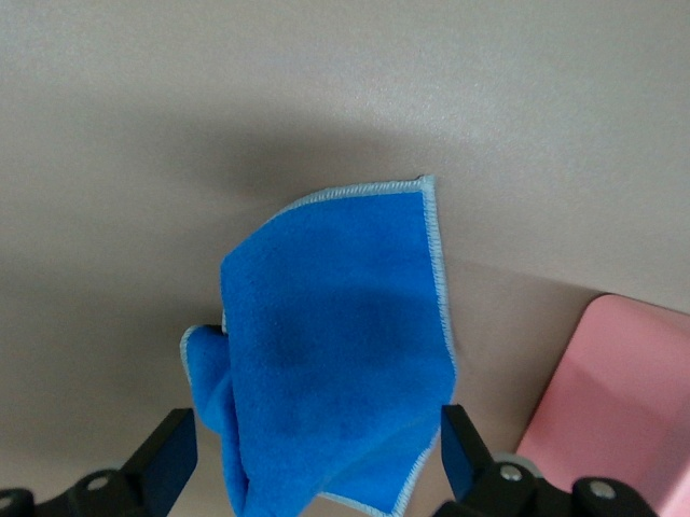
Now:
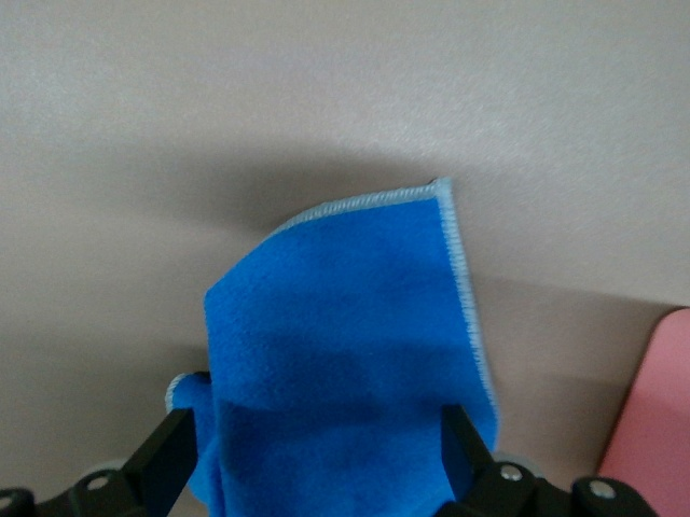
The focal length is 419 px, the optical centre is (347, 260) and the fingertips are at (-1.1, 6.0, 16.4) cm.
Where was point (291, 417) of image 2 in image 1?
[294, 363]
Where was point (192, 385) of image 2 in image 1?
[204, 335]
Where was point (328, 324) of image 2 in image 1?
[325, 290]
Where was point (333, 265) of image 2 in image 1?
[332, 241]
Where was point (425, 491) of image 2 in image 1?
[395, 425]
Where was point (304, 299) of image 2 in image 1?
[306, 269]
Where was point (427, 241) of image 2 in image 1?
[411, 227]
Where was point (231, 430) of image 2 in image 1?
[245, 370]
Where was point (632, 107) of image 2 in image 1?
[584, 130]
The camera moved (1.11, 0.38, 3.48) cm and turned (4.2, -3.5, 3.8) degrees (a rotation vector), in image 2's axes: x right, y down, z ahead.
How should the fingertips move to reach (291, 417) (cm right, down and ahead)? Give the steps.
Same point in image 1: (294, 363)
Lens distortion: small
With the camera's turn undone = (294, 363) rotated by (-4.2, 3.5, -3.8) degrees = (327, 398)
Disparity in x = 327 - 291 = 36 px
Pixels from centre = 327 - 347 = -20 px
Depth = (focal length * move right - pixels from centre * move ahead) / disparity = (419 * 1.11 - (-20) * 3.48) / 36 = (465.09 - (-69.6)) / 36 = 534.69 / 36 = 14.9 cm
Right of the camera = (x - centre x) * depth / focal length = (291 - 347) * 14.9 / 419 = -2.0 cm
Down from the camera = (y - centre y) * depth / focal length = (417 - 260) * 14.9 / 419 = 5.6 cm
From the fingertips = (right, down, depth) - fingertips = (-2.0, 5.6, 14.9) - (-1.1, 6.0, 16.4) = (-0.9, -0.4, -1.5) cm
Between the fingers? yes
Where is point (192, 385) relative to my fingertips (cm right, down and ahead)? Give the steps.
Same point in image 1: (204, 335)
Lens distortion: small
With the camera's turn undone = (204, 335) rotated by (-4.2, 3.5, -3.8) degrees = (236, 374)
Disparity in x = 236 - 192 = 44 px
Pixels from centre = 236 - 347 = -111 px
Depth = (focal length * move right - pixels from centre * move ahead) / disparity = (419 * 1.11 - (-111) * 3.48) / 44 = (465.09 - (-386.28)) / 44 = 851.37 / 44 = 19.3 cm
Right of the camera = (x - centre x) * depth / focal length = (192 - 347) * 19.3 / 419 = -7.1 cm
Down from the camera = (y - centre y) * depth / focal length = (385 - 260) * 19.3 / 419 = 5.8 cm
From the fingertips = (right, down, depth) - fingertips = (-7.1, 5.8, 19.3) - (-1.1, 6.0, 16.4) = (-6.0, -0.2, 2.9) cm
Between the fingers? no
